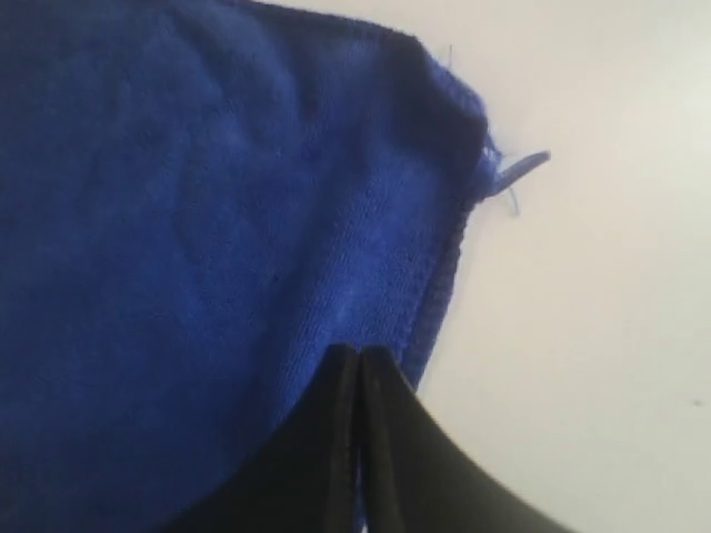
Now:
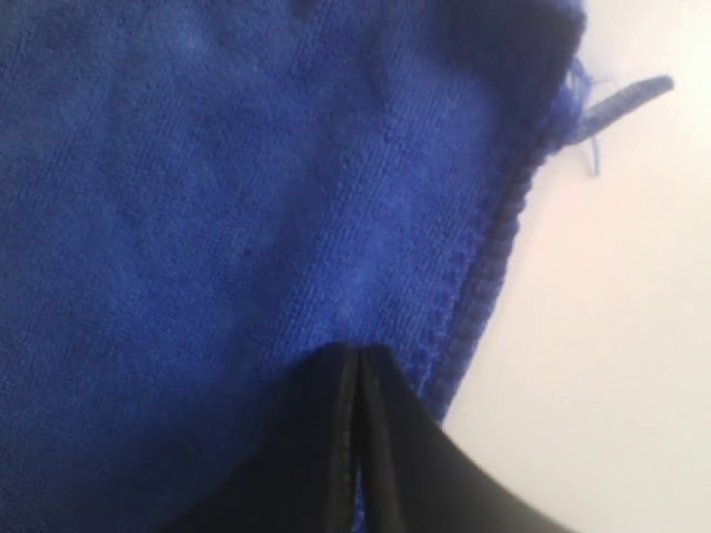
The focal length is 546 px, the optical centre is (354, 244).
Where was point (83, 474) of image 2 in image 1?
[181, 441]
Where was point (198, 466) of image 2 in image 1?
[261, 433]
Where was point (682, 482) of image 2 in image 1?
[615, 434]
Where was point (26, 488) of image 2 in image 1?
[140, 453]
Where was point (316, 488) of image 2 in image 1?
on the gripper
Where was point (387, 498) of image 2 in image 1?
on the gripper
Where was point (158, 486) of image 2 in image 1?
[233, 449]
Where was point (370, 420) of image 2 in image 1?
on the gripper
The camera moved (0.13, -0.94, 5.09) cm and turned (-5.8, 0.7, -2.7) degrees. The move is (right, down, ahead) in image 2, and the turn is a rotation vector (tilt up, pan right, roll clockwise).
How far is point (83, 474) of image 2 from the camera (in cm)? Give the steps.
Same point in image 1: (181, 441)
Lens distortion: small
Corrected for the turn = (181, 441) rotated by (5.8, -0.7, 2.7) degrees = (171, 373)
Disparity in y = 373 - 474 = -101 px
Pixels from centre = 373 - 244 = 129 px
Depth = (focal length * move down - pixels from centre * move ahead) / disparity = (546 * (-0.94) - 129 * 5.09) / (-101) = (-513.24 - 656.61) / (-101) = -1169.85 / (-101) = 11.6 cm
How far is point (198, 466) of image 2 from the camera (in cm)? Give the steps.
Same point in image 1: (261, 433)
Lens distortion: small
Corrected for the turn = (261, 433) rotated by (5.8, -0.7, 2.7) degrees = (250, 369)
Disparity in y = 369 - 466 = -97 px
Pixels from centre = 369 - 244 = 125 px
Depth = (focal length * move down - pixels from centre * move ahead) / disparity = (546 * (-0.94) - 125 * 5.09) / (-97) = (-513.24 - 636.25) / (-97) = -1149.49 / (-97) = 11.9 cm
